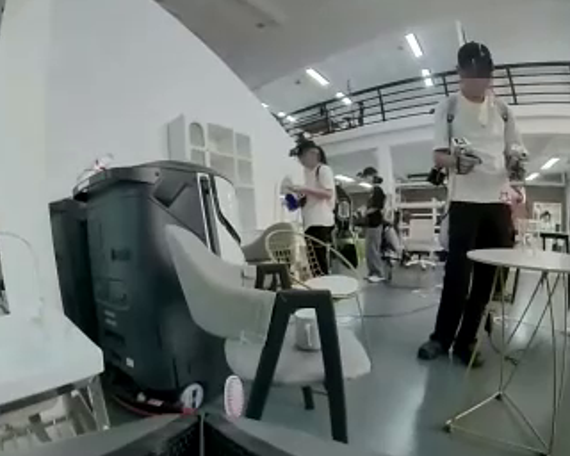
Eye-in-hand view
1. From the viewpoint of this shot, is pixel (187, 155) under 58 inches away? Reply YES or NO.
NO
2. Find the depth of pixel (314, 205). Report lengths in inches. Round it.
89
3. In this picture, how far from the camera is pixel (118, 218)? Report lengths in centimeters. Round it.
89
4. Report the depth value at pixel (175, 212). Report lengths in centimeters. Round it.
97
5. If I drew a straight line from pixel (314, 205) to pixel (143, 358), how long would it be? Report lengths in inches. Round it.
69
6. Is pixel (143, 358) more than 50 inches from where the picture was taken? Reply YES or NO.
NO
